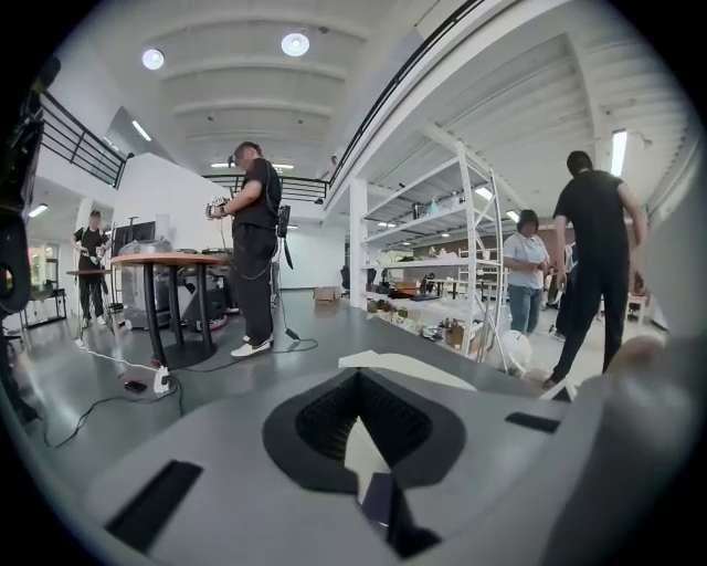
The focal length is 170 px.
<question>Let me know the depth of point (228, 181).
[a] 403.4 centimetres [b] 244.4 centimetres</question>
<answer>a</answer>
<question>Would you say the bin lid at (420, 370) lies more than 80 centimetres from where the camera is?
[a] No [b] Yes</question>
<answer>a</answer>
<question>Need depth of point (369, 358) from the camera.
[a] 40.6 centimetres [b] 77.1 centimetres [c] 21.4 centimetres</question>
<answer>a</answer>
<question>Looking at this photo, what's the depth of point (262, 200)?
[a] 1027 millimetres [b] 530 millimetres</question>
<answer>a</answer>
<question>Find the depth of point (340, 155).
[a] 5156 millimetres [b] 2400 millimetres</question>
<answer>a</answer>
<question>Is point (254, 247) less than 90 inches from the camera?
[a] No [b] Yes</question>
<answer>b</answer>
